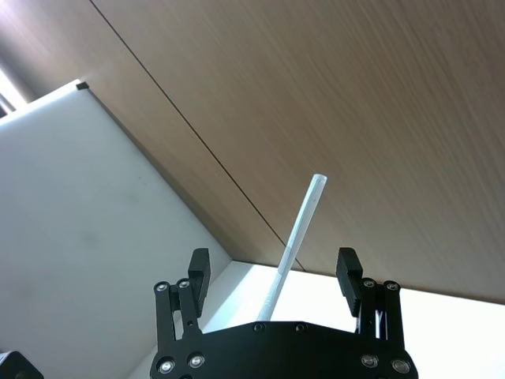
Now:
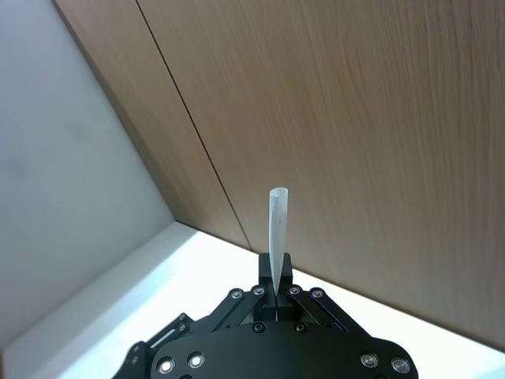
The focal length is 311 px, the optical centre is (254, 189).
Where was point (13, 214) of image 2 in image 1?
[93, 279]
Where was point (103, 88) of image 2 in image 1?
[145, 156]
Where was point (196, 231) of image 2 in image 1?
[252, 265]
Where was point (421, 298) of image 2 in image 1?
[480, 277]
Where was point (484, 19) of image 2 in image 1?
out of view
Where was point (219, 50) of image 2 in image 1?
[219, 93]
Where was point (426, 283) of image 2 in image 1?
[476, 257]
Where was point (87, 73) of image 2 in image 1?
[130, 147]
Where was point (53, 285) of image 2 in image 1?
[135, 339]
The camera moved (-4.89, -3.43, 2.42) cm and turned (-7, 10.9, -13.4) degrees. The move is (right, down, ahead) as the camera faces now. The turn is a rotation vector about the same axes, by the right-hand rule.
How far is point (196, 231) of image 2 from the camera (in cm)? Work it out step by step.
Match in image 1: (252, 265)
Lens distortion: small
Corrected for the turn = (252, 265) rotated by (7, -10.9, 13.4) degrees = (180, 218)
Parallax in x = 180 − 196 = -16 px
Pixels from centre = 180 − 254 = -74 px
Depth = (focal length × move right − pixels from centre × move ahead) ÷ parallax = (311 × (-4.89) − (-74) × 2.42) ÷ (-16) = (-1520.79 − (-179.08)) ÷ (-16) = -1341.71 ÷ (-16) = 83.9 cm
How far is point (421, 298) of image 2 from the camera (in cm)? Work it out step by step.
Match in image 1: (480, 277)
Lens distortion: small
Corrected for the turn = (480, 277) rotated by (7, -10.9, 13.4) degrees = (377, 267)
Parallax in x = 377 − 421 = -44 px
Pixels from centre = 377 − 254 = 123 px
Depth = (focal length × move right − pixels from centre × move ahead) ÷ parallax = (311 × (-4.89) − 123 × 2.42) ÷ (-44) = (-1520.79 − 297.66) ÷ (-44) = -1818.45 ÷ (-44) = 41.3 cm
